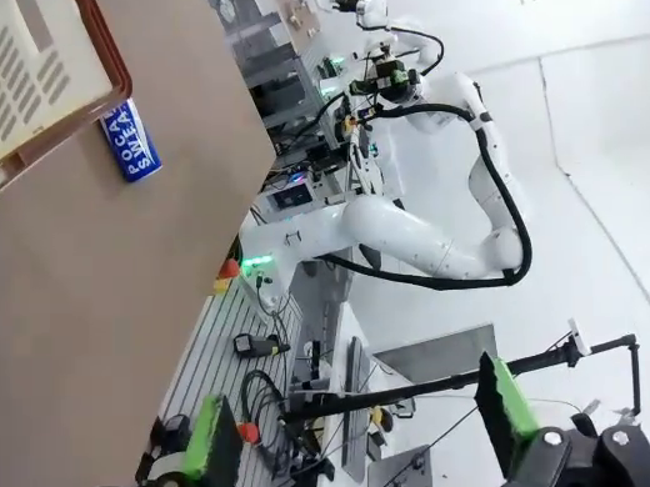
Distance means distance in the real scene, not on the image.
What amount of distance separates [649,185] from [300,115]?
11.069 feet

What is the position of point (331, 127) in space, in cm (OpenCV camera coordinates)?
(4.0, -69.4, 266.3)

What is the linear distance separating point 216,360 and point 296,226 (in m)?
0.364

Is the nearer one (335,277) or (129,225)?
(129,225)

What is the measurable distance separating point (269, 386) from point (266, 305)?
0.207 m

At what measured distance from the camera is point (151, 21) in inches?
27.93

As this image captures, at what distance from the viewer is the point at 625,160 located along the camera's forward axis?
13.033ft

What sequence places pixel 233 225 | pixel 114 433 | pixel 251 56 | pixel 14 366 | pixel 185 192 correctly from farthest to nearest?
pixel 251 56 → pixel 233 225 → pixel 185 192 → pixel 114 433 → pixel 14 366

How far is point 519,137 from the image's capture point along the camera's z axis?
4.448 meters

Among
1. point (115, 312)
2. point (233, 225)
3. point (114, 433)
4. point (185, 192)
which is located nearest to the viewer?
point (114, 433)

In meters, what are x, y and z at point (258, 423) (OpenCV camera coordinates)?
(-0.156, 0.414, 0.979)

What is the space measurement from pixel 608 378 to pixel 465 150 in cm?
250.5

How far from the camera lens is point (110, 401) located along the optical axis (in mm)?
448

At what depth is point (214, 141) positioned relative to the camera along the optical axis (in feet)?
2.789

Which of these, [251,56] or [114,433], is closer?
[114,433]

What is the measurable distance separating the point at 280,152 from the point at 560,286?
2364mm

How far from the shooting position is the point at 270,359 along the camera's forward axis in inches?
44.34

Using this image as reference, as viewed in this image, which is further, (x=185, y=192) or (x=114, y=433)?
(x=185, y=192)

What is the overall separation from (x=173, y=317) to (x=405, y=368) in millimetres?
906

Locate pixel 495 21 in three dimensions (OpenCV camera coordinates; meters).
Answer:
(1.621, -2.149, 3.791)

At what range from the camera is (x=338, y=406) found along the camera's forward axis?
2.765ft

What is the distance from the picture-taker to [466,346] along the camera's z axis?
3.996ft

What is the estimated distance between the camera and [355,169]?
9.358ft
